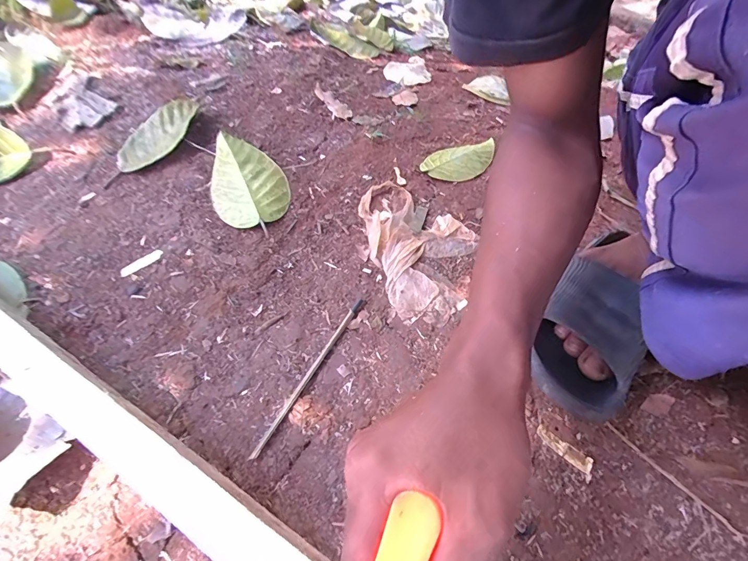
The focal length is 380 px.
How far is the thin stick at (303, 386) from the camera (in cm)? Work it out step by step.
Edge pixels: (363, 299), (249, 460)
Real span: about 20.5 cm
Span in the image = sqrt((363 - 249)^2 + (460 - 299)^2) = 197 px
Distance from the camera = focal length * real span / span in the image = 380 * 20.5 / 197 = 39.5 cm
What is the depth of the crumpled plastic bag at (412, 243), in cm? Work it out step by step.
Edge pixels: (404, 188), (404, 324)
Real span: about 16.9 cm
Span in the image = 324 - 188 = 136 px
Distance from the camera = focal length * real span / span in the image = 380 * 16.9 / 136 = 47.2 cm
